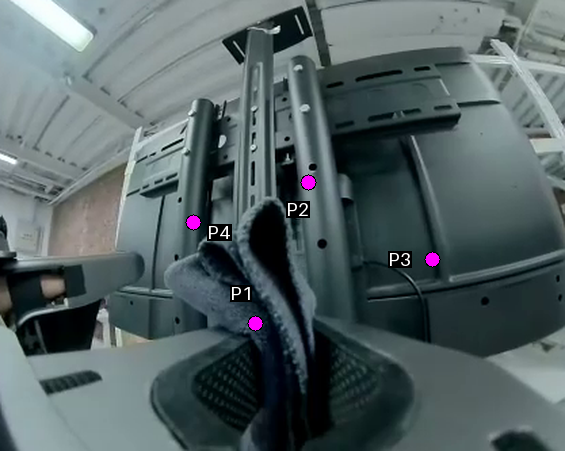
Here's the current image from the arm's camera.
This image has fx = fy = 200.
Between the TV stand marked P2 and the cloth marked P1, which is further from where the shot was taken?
the TV stand

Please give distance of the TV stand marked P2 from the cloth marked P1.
approx 6.9 inches

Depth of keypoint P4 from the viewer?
The depth is 11.5 inches.

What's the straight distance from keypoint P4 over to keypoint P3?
14.2 inches or so.

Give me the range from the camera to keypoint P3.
Maybe 10.3 inches.

